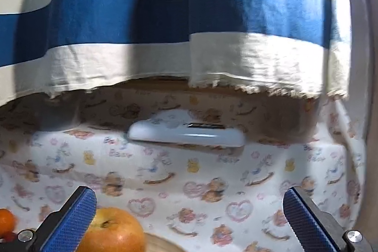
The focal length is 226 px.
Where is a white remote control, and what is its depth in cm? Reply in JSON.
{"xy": [187, 134], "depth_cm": 25.7}
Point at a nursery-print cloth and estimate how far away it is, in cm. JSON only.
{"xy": [227, 198], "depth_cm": 28.4}
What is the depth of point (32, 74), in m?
0.22
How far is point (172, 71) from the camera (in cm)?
30.3
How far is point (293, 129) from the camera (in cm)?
29.2
